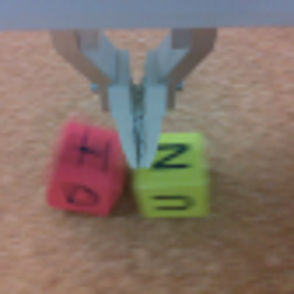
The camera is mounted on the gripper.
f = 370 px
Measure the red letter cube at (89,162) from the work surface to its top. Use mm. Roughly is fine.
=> about 43 millimetres
